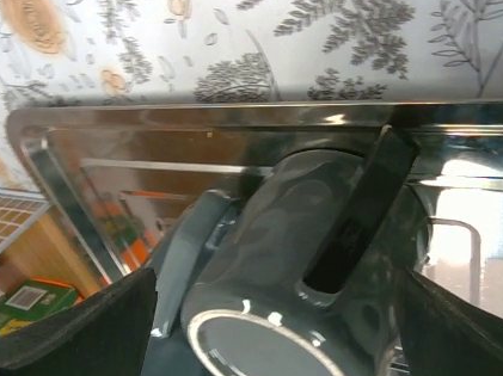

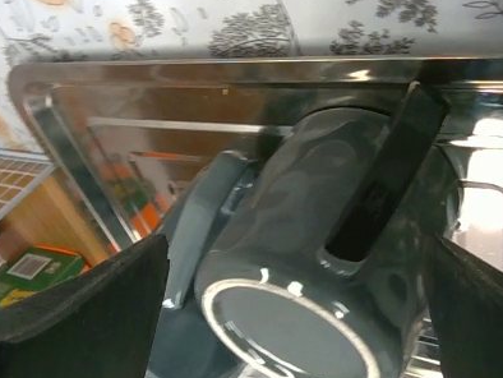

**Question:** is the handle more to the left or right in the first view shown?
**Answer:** Right.

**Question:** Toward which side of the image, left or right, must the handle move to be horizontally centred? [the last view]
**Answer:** Left.

